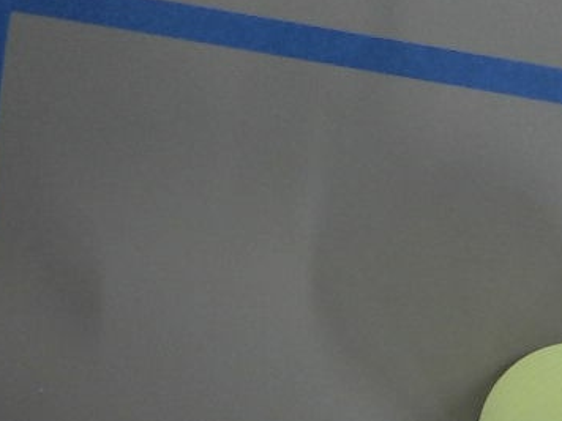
Q1. the depth at the spot at (171,219)?
A1. 212 mm

Q2. Camera distance of the spot at (193,256)?
A2. 212 mm

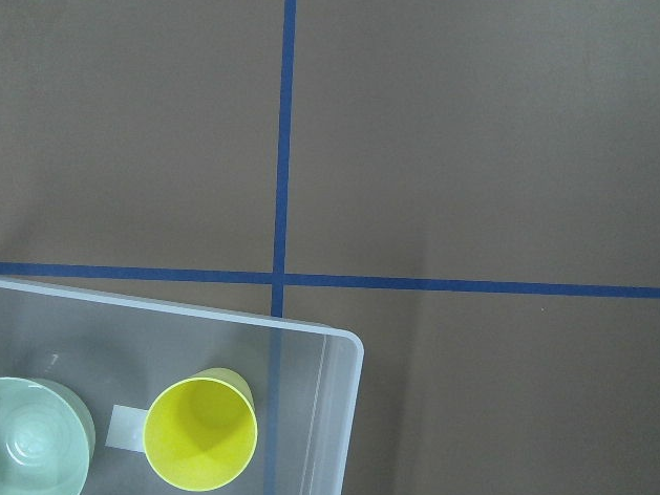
Q3. the depth at the spot at (373,186)?
A3. 431 mm

Q4. Camera distance of the spot at (215,169)?
A4. 420 mm

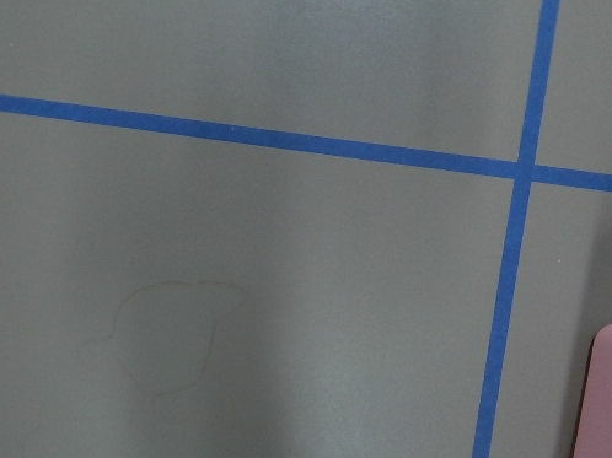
Q5. the depth at the spot at (219,355)?
A5. 341 mm

Q6. Camera distance of the spot at (42,77)?
A6. 341 mm

